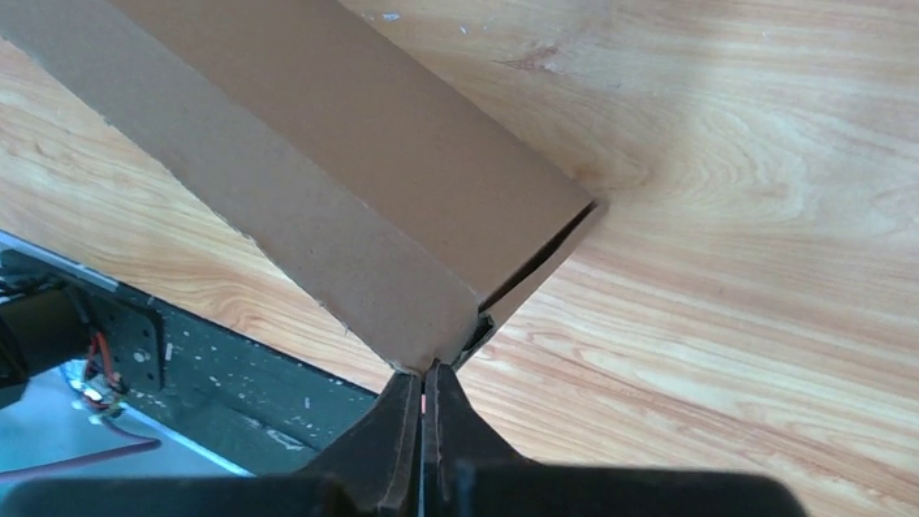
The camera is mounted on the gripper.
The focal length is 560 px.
Prompt: Compute the distance between the fingertips and the box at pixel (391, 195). Measure in mm. Just the number.
Response: 53

